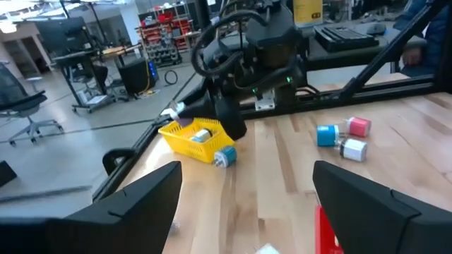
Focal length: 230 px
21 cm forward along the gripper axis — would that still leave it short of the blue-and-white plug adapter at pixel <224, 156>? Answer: yes
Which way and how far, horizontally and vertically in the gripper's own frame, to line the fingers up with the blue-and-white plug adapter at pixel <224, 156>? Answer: left: 1.7 cm, down: 13.7 cm
